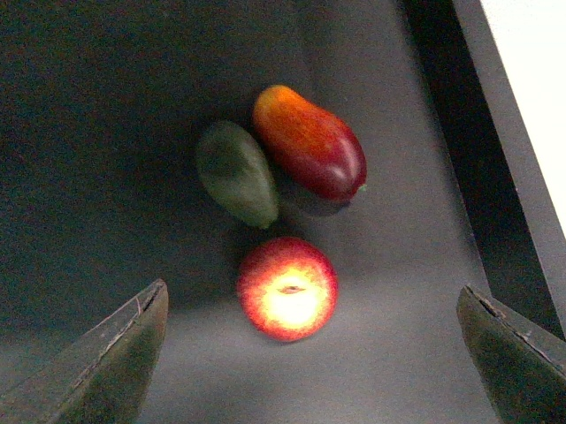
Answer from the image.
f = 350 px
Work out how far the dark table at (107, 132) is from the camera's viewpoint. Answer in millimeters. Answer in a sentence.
From where the picture was taken, the dark table at (107, 132) is about 336 millimeters away.

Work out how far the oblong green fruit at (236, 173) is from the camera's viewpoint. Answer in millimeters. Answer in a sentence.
From where the picture was taken, the oblong green fruit at (236, 173) is about 294 millimeters away.

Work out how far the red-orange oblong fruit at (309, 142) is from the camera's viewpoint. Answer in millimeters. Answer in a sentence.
From where the picture was taken, the red-orange oblong fruit at (309, 142) is about 300 millimeters away.

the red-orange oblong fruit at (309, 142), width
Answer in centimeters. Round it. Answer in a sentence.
Width-wise, the red-orange oblong fruit at (309, 142) comes in at 7 centimeters.

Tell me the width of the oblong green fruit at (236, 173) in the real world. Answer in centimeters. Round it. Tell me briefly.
The oblong green fruit at (236, 173) is roughly 6 centimeters across.

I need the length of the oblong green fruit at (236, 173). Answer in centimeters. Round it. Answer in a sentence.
The longest side of the oblong green fruit at (236, 173) is approximately 10 centimeters.

